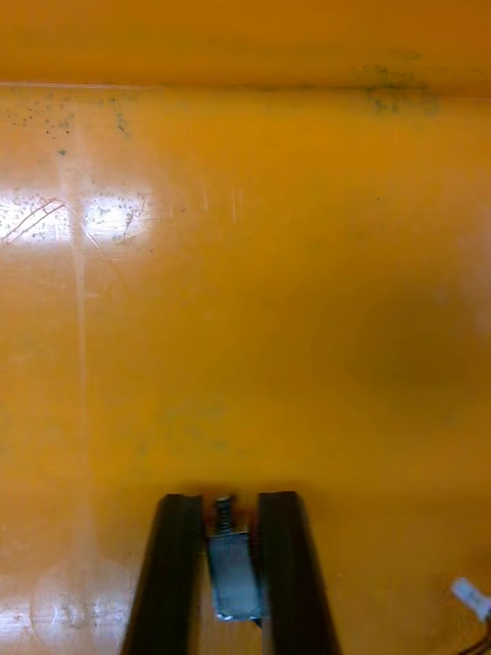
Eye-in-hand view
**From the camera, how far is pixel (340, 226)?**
3.9in

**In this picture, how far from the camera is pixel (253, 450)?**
4.0in

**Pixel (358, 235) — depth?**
3.9in

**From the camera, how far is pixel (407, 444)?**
4.1in

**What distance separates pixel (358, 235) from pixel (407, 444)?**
2.2in

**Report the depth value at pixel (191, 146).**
3.8in

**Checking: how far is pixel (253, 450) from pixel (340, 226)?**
2.4in

